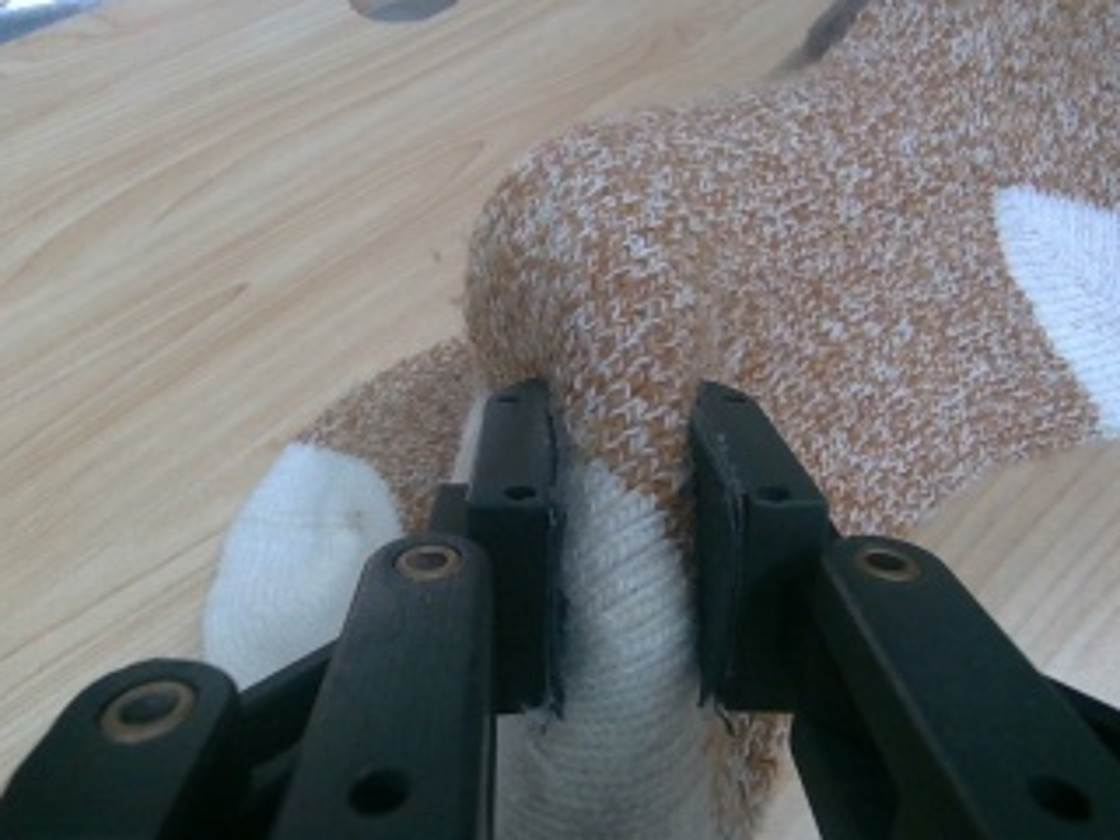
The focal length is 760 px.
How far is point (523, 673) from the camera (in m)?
0.080
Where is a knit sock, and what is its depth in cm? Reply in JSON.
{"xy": [915, 239], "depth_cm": 13.2}
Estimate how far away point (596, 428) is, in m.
0.094
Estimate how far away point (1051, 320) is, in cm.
14.1
